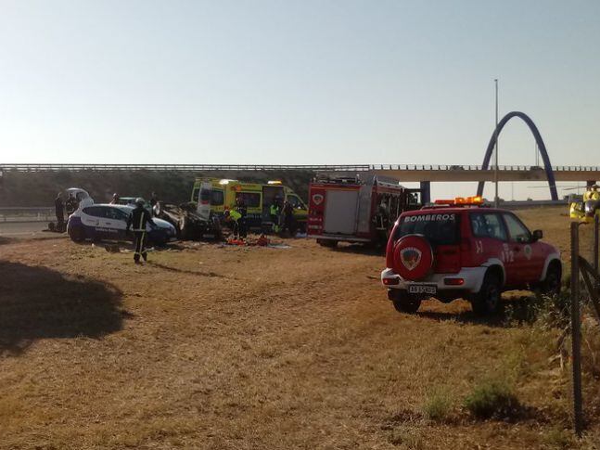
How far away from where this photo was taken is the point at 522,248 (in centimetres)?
1329

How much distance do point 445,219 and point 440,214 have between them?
0.13 meters

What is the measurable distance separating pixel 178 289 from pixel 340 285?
134 inches

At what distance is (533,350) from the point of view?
8.83m

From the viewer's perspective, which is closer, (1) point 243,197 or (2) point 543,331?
(2) point 543,331

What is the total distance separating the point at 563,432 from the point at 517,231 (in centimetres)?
750

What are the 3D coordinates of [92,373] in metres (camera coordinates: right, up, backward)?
(-2.28, -1.63, -8.68)

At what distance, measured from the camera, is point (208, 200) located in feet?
113

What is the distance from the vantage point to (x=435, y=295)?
479 inches

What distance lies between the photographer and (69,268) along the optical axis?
1876 cm

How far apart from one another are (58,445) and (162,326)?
569 centimetres

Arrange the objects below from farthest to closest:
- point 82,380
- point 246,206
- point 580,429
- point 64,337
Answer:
point 246,206 > point 64,337 > point 82,380 > point 580,429

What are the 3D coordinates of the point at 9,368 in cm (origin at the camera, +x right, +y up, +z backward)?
(-322, -160, -869)

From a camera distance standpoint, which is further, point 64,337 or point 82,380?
point 64,337

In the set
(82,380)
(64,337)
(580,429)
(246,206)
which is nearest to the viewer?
(580,429)

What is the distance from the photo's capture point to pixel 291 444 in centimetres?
643

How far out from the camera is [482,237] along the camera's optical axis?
12487 mm

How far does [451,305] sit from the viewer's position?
539 inches

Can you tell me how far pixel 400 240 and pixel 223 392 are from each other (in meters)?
5.13

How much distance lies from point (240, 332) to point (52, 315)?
3095 mm

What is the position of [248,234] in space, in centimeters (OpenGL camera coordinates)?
(-216, -39, -3312)

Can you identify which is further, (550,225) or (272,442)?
(550,225)

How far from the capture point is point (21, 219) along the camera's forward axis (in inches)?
1894
